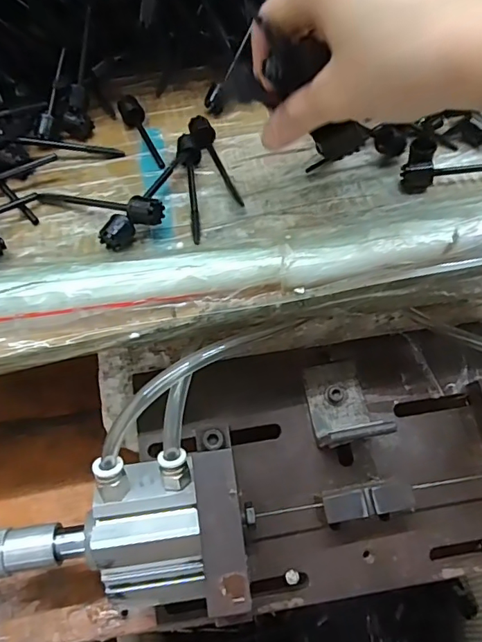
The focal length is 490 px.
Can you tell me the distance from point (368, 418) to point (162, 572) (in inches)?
5.81

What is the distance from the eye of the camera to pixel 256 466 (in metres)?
0.302

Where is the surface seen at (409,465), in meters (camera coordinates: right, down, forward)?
(0.102, 0.087, 0.298)

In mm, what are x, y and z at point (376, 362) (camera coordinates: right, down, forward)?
(88, 27, 320)

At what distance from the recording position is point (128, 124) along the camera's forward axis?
333mm

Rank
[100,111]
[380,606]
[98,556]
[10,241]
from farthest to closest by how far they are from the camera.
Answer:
[380,606], [100,111], [10,241], [98,556]

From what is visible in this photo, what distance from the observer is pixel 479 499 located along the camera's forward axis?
29.6 centimetres

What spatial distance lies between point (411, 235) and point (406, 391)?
11.0 cm

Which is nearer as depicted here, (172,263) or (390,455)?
(172,263)

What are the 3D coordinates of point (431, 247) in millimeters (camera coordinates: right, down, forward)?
(97, -37, 251)

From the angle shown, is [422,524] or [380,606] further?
[380,606]

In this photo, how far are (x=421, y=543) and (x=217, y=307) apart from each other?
185 millimetres

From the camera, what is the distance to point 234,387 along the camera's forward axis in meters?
0.317

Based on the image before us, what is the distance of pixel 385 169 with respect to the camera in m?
0.308

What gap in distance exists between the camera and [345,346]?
1.062 ft

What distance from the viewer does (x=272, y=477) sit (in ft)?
0.983

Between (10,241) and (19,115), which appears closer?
(10,241)

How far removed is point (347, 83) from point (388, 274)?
0.094 meters

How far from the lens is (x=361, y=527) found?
0.957ft

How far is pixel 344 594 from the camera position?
281 mm

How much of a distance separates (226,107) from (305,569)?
0.302 metres

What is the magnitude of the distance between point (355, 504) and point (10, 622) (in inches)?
8.50

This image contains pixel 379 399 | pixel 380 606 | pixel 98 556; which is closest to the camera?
pixel 98 556
